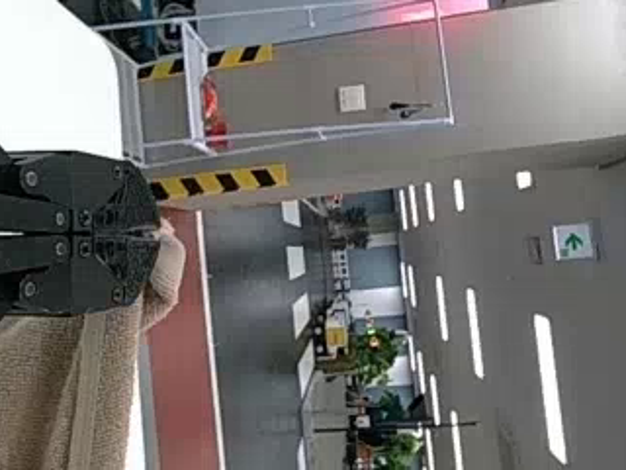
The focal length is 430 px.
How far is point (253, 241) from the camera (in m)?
4.678
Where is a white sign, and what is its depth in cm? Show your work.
Location: (574, 235)
Opposite edges: (554, 244), (593, 240)
Size in pixels = √((593 − 554)² + (244 − 240)²) = 39 px
True size ≈ 24.1 cm
Depth = focal length × true size / size in pixels = 430 × 24.1 / 39 = 265.7 cm
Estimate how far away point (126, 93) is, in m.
2.057
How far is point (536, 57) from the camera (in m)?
1.927
